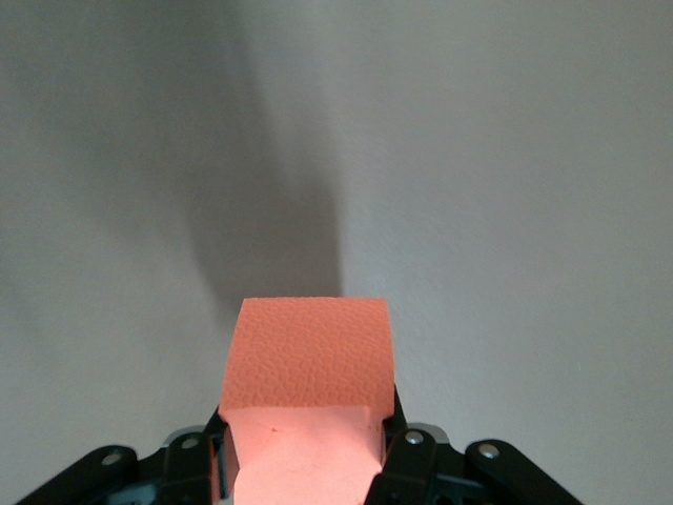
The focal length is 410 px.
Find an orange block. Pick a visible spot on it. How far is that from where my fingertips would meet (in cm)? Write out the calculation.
Where the fingertips would meet: pixel (312, 402), depth: about 16.4 cm
Orange block: pixel (309, 388), depth: about 12.9 cm
Forward = object depth - fingertip depth = 12.9 - 16.4 = -3.5 cm
Right of the fingertips: about 0.1 cm
Down from the fingertips: about -1.7 cm
Distance = sqrt(forward^2 + right^2 + down^2) = sqrt((-3.5)^2 + 0.1^2 + (-1.7)^2) = 3.9 cm
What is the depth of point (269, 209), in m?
0.231
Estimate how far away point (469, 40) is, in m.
0.218
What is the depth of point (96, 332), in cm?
23.8
